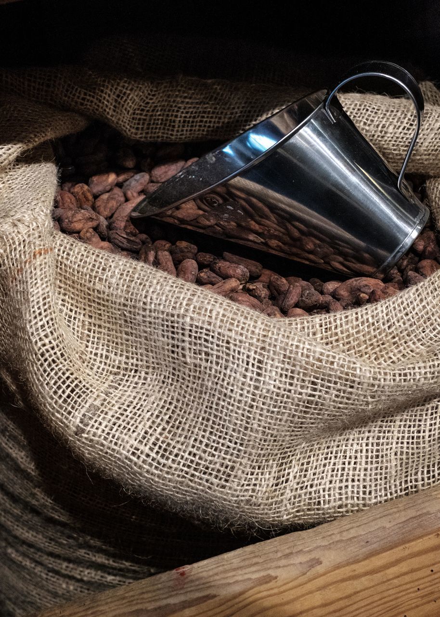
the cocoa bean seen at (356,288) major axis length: 0.030 m.
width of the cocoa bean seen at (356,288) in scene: 0.014 m.
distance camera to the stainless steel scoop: 0.443 m.
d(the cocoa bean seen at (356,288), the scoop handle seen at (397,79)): 0.119 m.
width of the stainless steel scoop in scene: 0.089 m.
